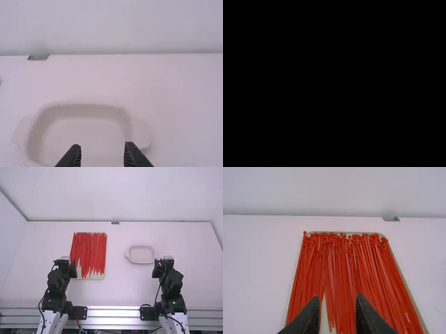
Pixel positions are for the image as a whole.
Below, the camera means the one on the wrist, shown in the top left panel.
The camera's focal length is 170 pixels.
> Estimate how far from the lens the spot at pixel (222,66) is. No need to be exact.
0.52 m
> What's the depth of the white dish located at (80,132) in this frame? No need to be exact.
0.34 m
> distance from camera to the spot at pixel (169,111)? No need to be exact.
0.38 m
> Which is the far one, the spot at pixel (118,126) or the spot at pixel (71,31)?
the spot at pixel (71,31)
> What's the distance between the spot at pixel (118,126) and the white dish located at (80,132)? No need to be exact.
0.08 m
